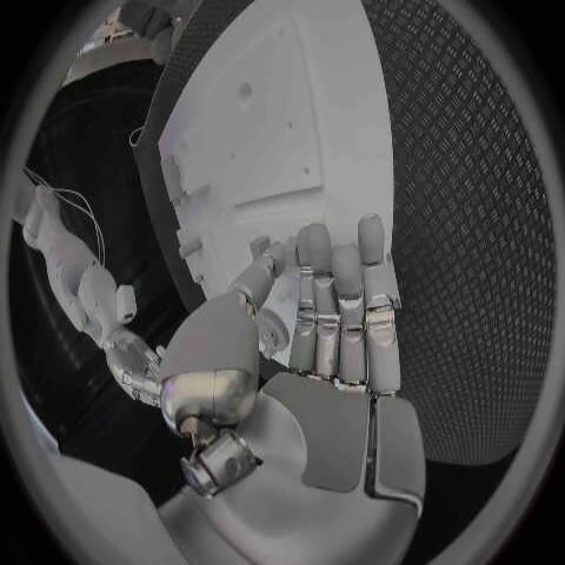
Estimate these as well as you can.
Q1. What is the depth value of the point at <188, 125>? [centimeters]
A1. 15.0

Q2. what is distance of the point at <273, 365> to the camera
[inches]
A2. 12.3

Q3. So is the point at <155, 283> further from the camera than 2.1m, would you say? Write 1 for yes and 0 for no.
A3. 0

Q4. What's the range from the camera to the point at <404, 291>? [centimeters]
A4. 10.8

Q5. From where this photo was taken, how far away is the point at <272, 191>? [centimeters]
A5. 12.8

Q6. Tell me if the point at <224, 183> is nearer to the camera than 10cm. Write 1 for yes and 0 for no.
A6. 0

